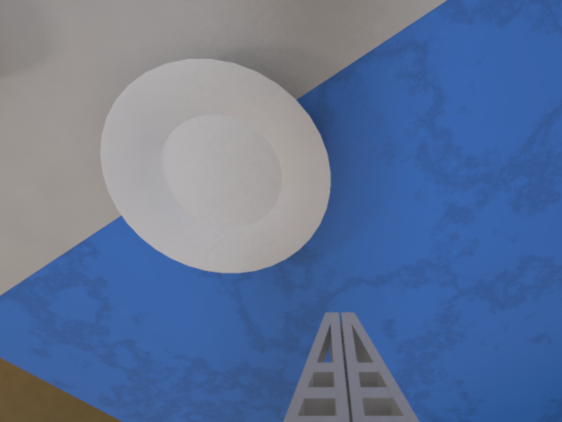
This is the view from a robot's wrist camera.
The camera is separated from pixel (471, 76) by 19.5 centimeters.
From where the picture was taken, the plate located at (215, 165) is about 23.3 centimeters away.
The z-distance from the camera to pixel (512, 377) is 31.2 centimeters.
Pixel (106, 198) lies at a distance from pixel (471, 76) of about 25.8 centimeters.
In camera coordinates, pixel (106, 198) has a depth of 25.8 centimeters.
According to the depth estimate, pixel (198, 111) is 21.5 centimeters from the camera.
